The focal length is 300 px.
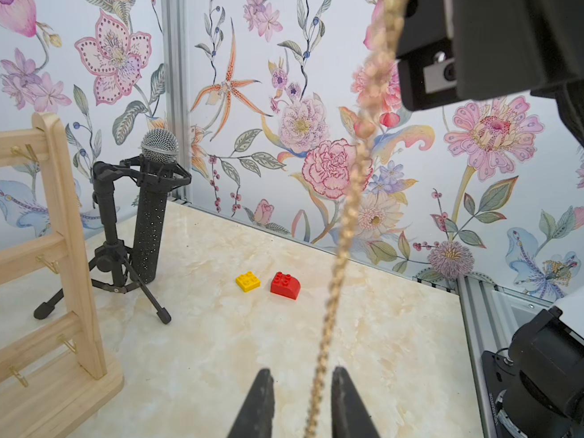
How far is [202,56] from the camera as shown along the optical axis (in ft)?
2.287

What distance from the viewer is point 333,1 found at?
1.835 ft

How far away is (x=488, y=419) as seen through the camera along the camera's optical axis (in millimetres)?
367

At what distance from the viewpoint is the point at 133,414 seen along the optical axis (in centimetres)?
33.8

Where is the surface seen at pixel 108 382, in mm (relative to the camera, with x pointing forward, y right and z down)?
(355, -209, 176)

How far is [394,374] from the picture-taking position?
0.414 meters

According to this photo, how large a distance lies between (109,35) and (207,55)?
0.192 m

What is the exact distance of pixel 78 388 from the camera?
344 millimetres

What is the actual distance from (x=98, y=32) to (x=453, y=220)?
0.759 metres

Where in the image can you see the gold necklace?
[345, 233]

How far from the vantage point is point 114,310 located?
45.6cm

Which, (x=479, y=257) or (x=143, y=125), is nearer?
(x=479, y=257)

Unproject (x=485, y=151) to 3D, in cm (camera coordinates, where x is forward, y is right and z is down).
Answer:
(54.8, 36.5, -11.9)

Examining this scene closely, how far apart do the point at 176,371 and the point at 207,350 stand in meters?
0.043

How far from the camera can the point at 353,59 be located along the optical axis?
0.581 m

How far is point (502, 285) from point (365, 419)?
70.6cm

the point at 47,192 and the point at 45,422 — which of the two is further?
the point at 45,422

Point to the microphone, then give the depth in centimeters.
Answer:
(153, 206), 46.5 centimeters
